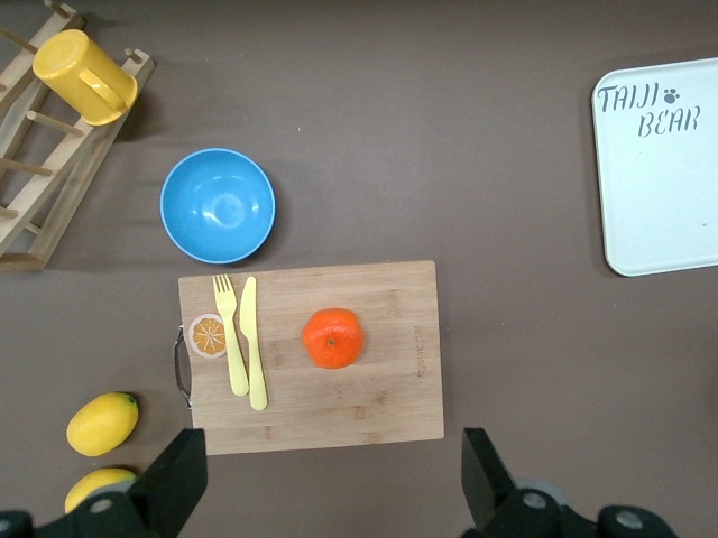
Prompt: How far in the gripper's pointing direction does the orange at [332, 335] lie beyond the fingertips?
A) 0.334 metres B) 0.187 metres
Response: A) 0.334 metres

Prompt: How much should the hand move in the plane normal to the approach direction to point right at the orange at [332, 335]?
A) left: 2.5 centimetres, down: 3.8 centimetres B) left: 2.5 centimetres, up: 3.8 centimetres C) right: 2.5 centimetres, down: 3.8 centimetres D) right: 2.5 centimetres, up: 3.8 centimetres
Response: A) left: 2.5 centimetres, down: 3.8 centimetres

